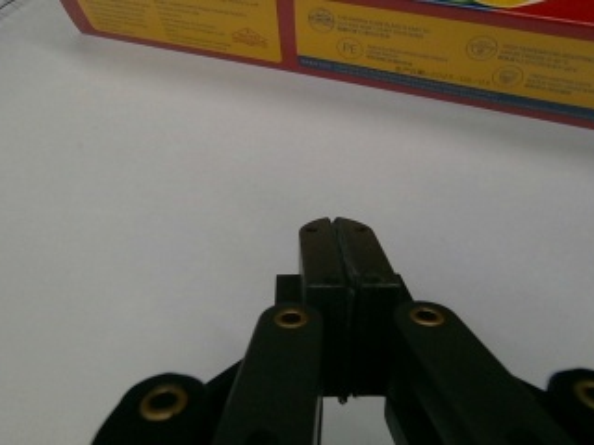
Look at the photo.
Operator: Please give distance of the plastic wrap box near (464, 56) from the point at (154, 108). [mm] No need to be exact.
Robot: 163
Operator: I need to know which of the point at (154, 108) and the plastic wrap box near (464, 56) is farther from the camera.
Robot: point at (154, 108)
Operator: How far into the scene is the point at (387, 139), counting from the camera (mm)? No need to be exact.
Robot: 209
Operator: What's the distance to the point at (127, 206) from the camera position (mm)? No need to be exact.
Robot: 192
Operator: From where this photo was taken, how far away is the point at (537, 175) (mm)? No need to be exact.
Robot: 198
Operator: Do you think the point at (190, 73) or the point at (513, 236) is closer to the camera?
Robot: point at (513, 236)
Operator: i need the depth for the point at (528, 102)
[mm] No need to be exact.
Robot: 204
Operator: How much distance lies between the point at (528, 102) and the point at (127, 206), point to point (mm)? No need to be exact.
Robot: 206
